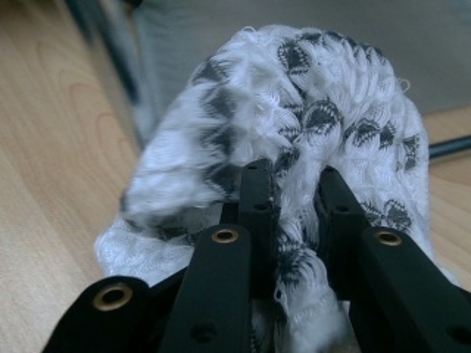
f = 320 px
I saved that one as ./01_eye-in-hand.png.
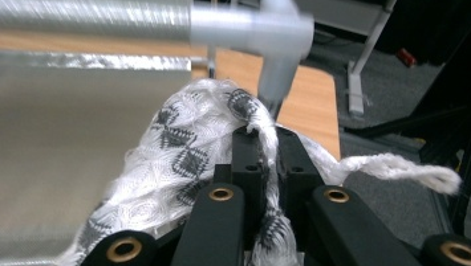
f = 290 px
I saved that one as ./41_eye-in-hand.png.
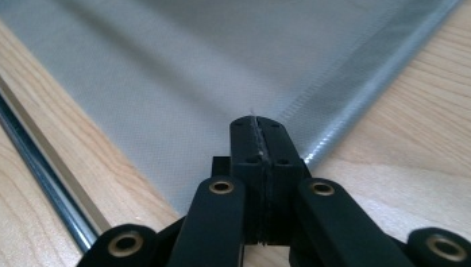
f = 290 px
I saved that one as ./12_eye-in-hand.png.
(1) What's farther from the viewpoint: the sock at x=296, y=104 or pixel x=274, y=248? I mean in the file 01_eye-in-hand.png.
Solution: sock at x=296, y=104
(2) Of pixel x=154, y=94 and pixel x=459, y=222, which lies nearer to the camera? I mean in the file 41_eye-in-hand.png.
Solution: pixel x=154, y=94
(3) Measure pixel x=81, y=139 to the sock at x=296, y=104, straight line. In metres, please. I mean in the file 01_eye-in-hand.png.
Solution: 0.117
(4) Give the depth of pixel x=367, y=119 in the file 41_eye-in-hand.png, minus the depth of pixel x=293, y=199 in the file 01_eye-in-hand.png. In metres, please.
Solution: 1.290
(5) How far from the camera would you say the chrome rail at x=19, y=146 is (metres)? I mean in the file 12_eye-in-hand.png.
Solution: 0.138
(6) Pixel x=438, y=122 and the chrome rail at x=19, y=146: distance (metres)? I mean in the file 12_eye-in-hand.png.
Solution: 0.189
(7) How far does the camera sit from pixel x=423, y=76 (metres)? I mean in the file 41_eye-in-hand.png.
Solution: 1.743
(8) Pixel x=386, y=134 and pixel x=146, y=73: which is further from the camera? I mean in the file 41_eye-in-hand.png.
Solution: pixel x=386, y=134
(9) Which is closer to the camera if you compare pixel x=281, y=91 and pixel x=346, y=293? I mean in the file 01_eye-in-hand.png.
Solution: pixel x=346, y=293
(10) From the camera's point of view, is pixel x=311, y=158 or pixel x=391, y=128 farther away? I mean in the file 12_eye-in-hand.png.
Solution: pixel x=391, y=128
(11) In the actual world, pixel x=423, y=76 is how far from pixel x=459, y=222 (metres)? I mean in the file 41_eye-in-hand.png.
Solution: 1.054
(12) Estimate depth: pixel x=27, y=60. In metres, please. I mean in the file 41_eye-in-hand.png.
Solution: 0.361
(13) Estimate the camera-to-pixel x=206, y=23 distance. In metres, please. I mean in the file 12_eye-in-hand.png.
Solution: 0.170
